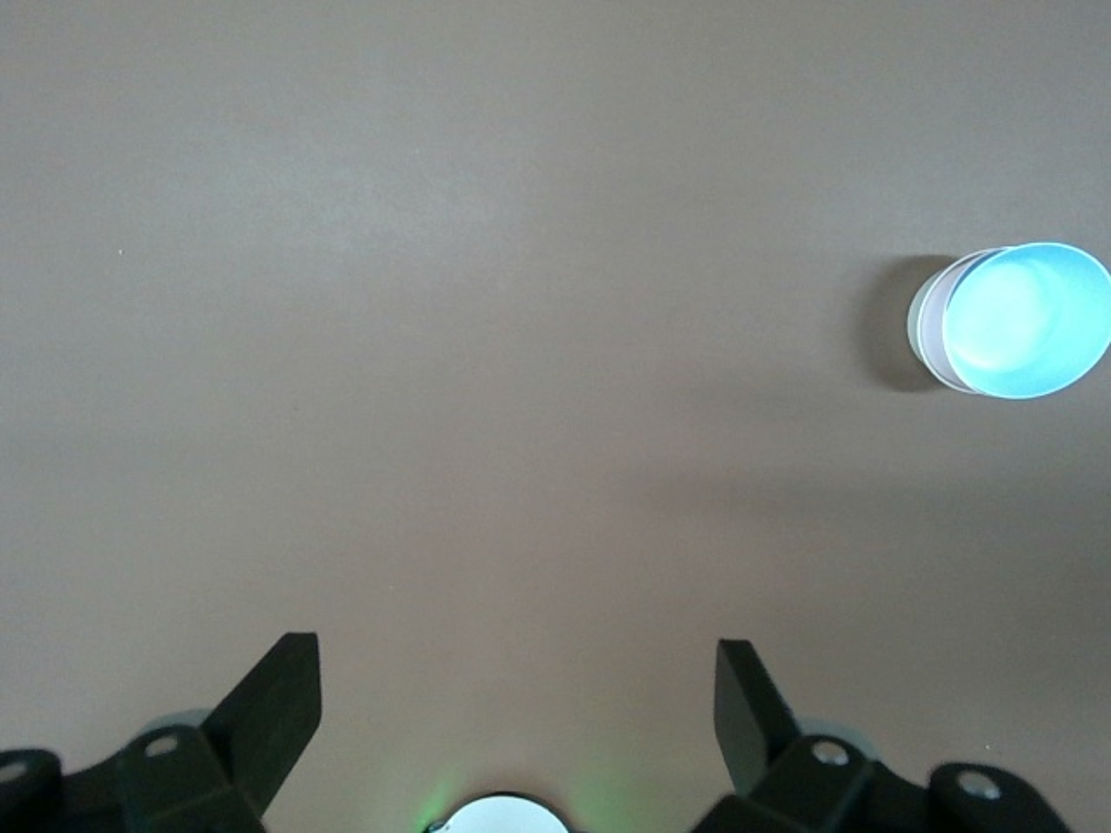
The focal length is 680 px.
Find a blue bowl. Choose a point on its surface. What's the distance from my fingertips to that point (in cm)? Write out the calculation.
Where the fingertips would meet: at (518, 678), depth ≈ 16.4 cm
Blue bowl: at (1026, 321), depth ≈ 55.8 cm
Forward = object depth − fingertip depth = 55.8 − 16.4 = 39.4 cm
Right of the fingertips ≈ 40.0 cm
Down from the fingertips ≈ -14.8 cm
Straight-line distance = √(forward² + right² + down²) = √(39.4² + 40.0² + (-14.8)²) = 58.1 cm
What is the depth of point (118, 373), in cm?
62.8
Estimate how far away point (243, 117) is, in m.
0.581
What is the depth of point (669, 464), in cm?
62.3
